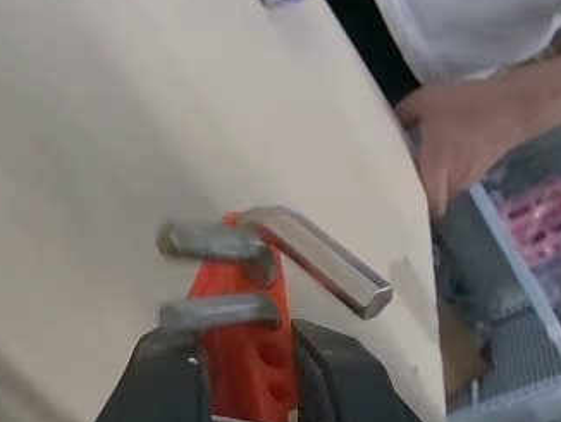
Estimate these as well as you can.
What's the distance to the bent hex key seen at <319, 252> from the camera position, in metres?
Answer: 0.109 metres.
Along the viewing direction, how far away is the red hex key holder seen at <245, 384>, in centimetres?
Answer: About 9.3 centimetres.
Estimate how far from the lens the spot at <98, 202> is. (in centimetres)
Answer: That's 17.2 centimetres.
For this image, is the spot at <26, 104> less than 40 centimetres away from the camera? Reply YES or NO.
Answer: YES.
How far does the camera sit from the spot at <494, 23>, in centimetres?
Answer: That's 67.4 centimetres.
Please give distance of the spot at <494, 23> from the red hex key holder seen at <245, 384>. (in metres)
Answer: Estimated: 0.643 metres.
